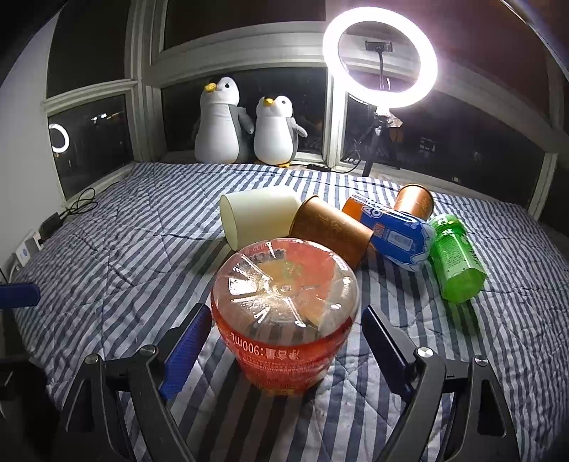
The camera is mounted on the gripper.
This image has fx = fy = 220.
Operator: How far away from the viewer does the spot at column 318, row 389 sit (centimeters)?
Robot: approx. 15.0 centimeters
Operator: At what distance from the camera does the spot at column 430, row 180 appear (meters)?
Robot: approx. 0.572 meters
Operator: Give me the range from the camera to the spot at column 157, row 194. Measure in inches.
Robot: approx. 17.4 inches
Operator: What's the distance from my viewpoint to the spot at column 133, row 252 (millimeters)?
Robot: approx. 281 millimeters
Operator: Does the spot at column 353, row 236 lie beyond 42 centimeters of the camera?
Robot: nope
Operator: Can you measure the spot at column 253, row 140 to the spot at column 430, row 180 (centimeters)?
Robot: approx. 57.6 centimeters
